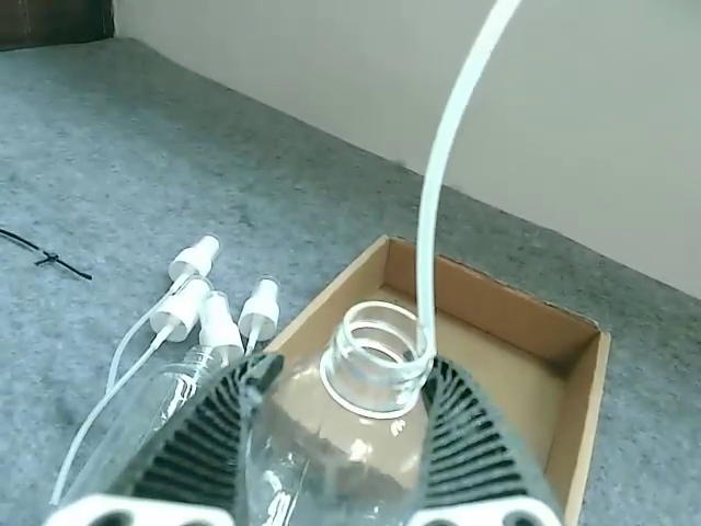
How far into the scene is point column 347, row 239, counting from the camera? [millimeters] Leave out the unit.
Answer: 398
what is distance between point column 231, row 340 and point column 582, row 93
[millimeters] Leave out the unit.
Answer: 332
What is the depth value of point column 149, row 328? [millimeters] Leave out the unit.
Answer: 293
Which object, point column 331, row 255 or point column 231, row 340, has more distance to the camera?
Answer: point column 331, row 255
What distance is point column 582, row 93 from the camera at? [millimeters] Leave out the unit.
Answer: 399
